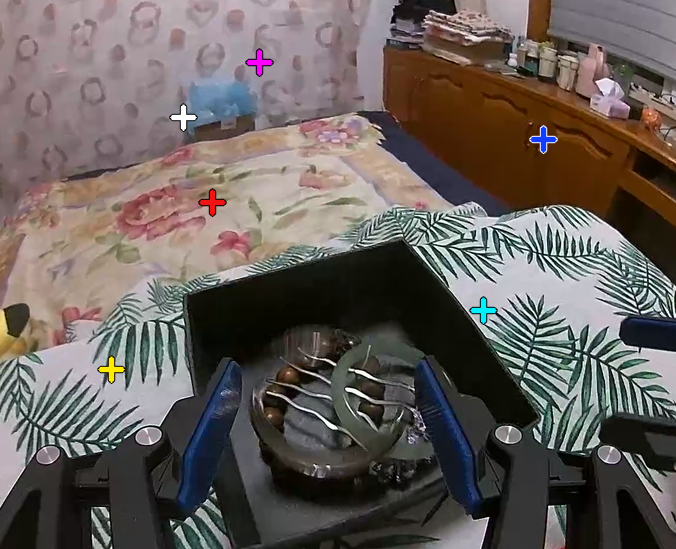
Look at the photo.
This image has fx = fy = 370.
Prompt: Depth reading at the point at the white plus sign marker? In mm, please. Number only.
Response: 1674

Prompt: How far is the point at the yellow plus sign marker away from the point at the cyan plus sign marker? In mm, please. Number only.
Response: 262

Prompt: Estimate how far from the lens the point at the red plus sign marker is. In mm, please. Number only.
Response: 920

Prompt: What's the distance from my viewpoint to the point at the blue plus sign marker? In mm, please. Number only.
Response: 1162

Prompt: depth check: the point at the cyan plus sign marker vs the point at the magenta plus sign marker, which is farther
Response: point at the magenta plus sign marker

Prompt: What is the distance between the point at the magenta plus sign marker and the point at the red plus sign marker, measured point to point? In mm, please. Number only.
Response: 1195

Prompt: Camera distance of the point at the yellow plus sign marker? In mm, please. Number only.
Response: 204

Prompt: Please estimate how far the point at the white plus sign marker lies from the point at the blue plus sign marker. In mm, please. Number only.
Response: 1710

